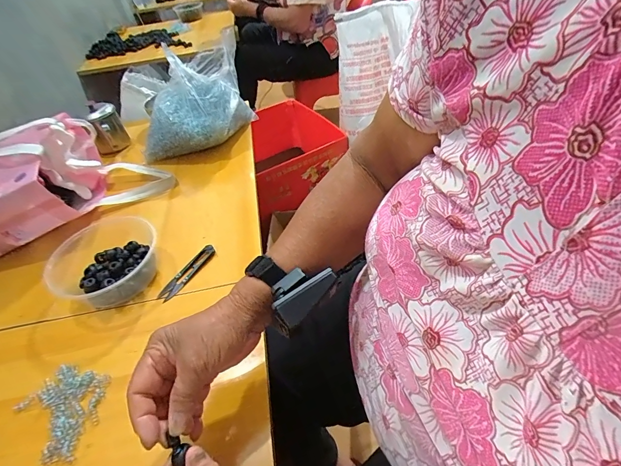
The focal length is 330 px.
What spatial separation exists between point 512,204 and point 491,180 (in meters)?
0.018

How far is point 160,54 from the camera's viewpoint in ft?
4.142

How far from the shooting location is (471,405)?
0.603 feet

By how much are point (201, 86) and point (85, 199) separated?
0.305 meters

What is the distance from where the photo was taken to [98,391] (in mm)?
370

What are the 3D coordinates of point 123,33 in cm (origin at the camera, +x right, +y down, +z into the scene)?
(-79.5, -84.6, 140.6)

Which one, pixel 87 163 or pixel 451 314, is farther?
pixel 87 163

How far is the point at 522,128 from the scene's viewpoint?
0.158 m

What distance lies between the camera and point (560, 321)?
0.471 ft

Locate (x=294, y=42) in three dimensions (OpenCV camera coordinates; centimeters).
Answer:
(-6.6, -78.7, 137.2)

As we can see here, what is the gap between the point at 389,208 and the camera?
0.826ft

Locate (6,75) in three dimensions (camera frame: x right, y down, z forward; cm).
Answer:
(-84.9, -43.9, 92.2)

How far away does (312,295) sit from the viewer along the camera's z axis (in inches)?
11.72

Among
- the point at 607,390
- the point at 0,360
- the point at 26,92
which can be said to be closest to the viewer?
the point at 607,390

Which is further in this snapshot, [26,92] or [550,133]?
[26,92]

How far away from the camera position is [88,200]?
0.618m

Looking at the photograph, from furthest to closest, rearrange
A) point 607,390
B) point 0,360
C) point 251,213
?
point 251,213 → point 0,360 → point 607,390

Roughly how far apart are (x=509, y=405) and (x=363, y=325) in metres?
0.171

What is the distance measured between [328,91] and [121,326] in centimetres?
141.8

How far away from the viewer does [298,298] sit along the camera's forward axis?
0.294 m

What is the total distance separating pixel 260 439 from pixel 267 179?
683 millimetres

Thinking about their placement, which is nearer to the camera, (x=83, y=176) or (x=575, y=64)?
(x=575, y=64)
